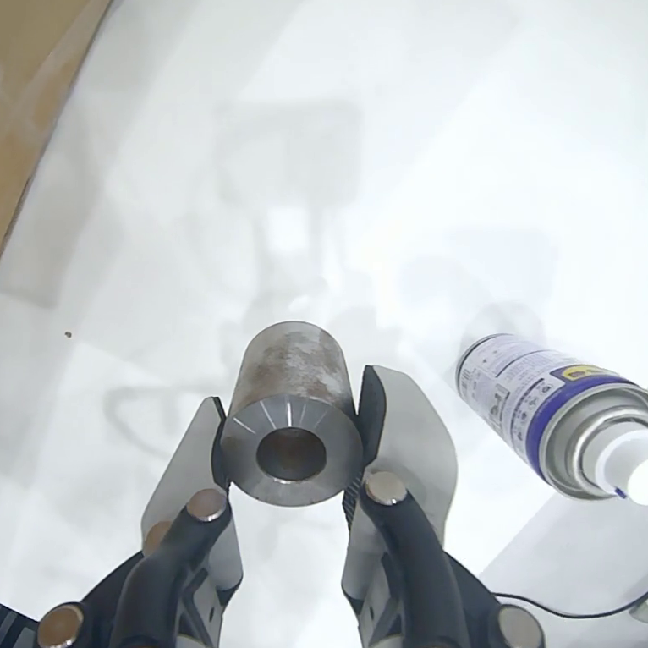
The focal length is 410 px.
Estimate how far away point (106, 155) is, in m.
0.200
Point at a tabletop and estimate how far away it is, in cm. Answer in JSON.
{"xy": [371, 147], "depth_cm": 19.1}
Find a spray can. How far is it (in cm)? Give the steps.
Position in the image: (559, 425)
Endpoints: (545, 482), (590, 364)
Size in pixels = √((590 - 545)² + (482 - 364)²) = 126 px
Physical size ≈ 4.7 cm
Depth = focal length × physical size / size in pixels = 410 × 4.7 / 126 = 15.3 cm
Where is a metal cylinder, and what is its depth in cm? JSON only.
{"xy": [291, 411], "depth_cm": 10.0}
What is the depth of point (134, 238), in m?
0.213
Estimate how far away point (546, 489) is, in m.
0.242
